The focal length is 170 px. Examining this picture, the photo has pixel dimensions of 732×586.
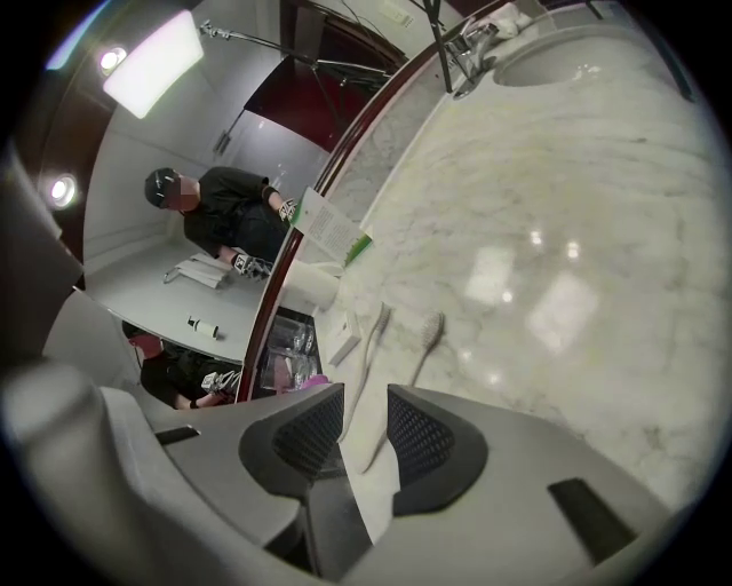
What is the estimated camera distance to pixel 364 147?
30.1 cm

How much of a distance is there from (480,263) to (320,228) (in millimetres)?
279

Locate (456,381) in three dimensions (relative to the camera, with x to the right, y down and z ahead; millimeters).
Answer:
(63, 60, 109)

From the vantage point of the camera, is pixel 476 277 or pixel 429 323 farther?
pixel 429 323

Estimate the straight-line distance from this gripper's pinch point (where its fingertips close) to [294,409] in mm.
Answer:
49

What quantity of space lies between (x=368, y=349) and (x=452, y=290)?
0.122 metres

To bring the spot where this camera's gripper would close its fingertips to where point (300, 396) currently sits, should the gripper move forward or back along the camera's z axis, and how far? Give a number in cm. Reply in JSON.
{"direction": "back", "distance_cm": 2.7}

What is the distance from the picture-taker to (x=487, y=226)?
0.411 ft

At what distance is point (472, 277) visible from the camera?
126 mm

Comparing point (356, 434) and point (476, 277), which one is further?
point (356, 434)

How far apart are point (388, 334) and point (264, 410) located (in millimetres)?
145

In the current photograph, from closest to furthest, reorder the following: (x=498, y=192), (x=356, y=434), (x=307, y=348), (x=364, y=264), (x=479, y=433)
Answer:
(x=479, y=433) < (x=498, y=192) < (x=356, y=434) < (x=364, y=264) < (x=307, y=348)

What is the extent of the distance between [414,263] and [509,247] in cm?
10.2

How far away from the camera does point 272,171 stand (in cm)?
161.8

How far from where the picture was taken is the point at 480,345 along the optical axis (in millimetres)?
104

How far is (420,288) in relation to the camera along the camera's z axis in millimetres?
172

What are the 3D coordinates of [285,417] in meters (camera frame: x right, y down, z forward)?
(-0.034, 0.048, 0.058)

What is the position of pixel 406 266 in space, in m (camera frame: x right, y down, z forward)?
(0.046, -0.039, 0.203)

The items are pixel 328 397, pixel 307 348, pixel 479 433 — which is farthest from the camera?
pixel 307 348

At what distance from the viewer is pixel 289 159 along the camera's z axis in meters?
1.624

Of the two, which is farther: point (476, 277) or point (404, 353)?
point (404, 353)

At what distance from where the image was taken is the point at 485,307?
0.110 m

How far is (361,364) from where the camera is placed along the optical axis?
204 millimetres

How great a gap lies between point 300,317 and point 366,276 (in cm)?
25.6

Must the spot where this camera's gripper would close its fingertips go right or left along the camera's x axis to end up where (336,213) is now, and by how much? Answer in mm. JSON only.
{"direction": "left", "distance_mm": 49}

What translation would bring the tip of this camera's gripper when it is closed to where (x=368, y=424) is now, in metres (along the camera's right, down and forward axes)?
(0.007, 0.082, 0.055)

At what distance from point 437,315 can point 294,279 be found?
0.275 m
